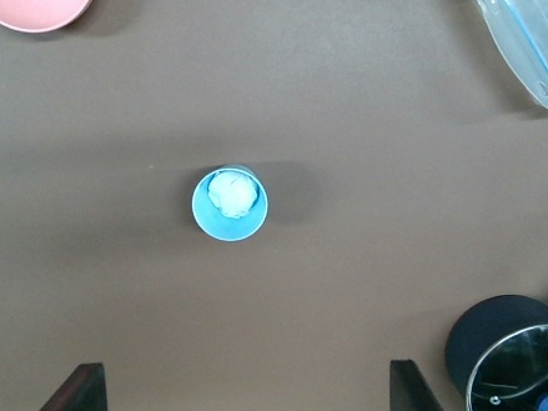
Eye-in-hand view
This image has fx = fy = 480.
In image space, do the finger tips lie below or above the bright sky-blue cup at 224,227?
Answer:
below
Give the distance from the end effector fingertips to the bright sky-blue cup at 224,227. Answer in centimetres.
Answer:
~38.0 centimeters
